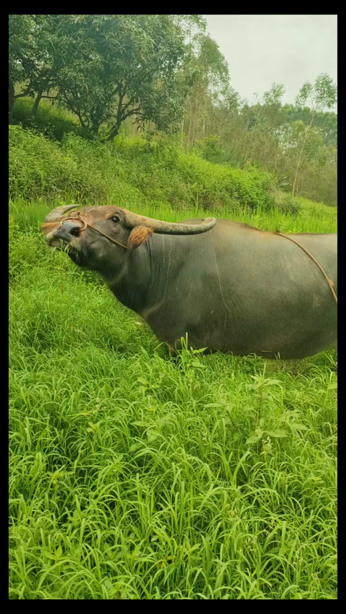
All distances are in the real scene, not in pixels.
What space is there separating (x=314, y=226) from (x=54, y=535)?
2.64 m

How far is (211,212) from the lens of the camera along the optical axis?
325 cm

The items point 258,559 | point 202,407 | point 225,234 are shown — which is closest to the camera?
point 258,559

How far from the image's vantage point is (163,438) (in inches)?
70.7

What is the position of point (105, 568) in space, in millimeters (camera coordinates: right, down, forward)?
(-268, 1037, 1345)

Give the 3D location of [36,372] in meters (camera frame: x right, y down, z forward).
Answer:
(-1.03, 0.49, 2.55)

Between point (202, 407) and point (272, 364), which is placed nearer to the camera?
point (202, 407)

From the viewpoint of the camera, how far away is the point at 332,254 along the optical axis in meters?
2.57

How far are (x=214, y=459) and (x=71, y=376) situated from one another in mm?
1143

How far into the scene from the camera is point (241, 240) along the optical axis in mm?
2664

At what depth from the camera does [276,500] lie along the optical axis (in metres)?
1.64

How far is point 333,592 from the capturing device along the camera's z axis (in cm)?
133

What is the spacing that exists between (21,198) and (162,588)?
131 inches

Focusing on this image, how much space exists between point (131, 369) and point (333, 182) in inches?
69.7

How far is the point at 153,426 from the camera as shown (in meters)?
1.79

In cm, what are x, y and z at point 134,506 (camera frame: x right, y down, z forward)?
(-18, 93, 158)

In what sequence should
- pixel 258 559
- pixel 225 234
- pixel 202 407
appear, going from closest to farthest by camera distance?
pixel 258 559 → pixel 202 407 → pixel 225 234

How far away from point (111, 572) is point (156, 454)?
0.54 metres

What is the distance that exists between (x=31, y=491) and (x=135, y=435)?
597 mm

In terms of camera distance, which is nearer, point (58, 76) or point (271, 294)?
point (271, 294)

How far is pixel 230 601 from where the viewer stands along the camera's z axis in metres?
1.23

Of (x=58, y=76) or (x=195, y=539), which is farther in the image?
(x=58, y=76)

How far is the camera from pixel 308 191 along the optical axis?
2604 mm
